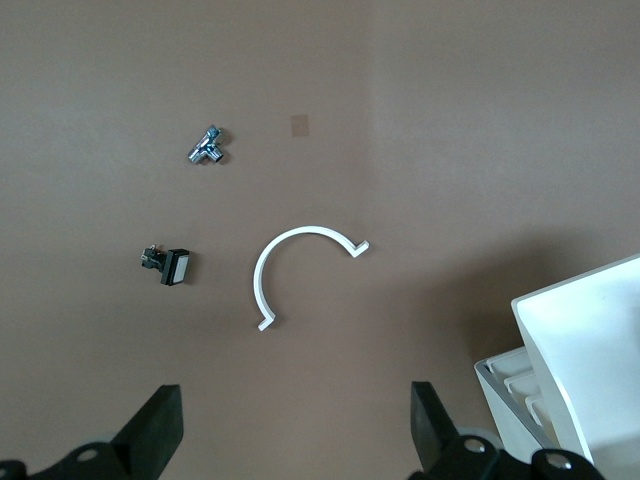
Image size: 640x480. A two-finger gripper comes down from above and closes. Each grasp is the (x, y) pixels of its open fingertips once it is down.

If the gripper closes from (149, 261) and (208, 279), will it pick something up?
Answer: No

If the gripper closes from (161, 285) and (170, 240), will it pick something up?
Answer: Yes

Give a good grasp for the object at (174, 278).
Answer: [[164, 293], [176, 234]]

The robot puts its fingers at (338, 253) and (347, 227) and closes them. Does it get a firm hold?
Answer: Yes

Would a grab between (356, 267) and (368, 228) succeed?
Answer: Yes

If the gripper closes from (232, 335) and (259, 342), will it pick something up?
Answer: No

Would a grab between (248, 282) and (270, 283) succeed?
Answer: Yes

